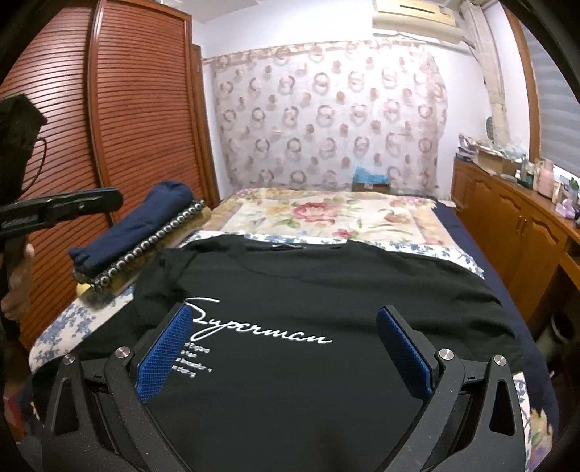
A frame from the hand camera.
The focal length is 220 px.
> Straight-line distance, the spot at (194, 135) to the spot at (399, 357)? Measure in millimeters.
Roughly 1416 millimeters.
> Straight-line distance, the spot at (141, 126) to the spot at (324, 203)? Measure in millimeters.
Roughly 1105 millimeters.
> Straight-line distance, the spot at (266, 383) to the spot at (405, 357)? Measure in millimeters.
Roughly 157 millimeters.
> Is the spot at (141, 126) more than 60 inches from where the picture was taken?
Nope.
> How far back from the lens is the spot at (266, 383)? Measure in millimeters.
Roughly 185 millimeters.
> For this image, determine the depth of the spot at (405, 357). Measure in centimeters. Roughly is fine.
Roughly 7 centimeters.
